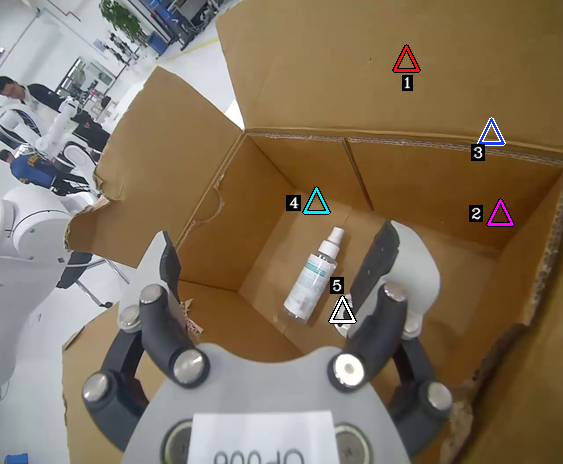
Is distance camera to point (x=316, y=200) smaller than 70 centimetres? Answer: Yes.
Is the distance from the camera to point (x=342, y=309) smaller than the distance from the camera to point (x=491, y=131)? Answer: No.
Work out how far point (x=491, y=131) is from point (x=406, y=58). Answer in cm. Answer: About 6.7 centimetres, straight-line.
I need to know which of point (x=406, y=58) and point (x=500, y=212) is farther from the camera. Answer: Point (x=500, y=212) is further away.
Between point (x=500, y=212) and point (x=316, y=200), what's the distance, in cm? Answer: 23.4 centimetres or so.
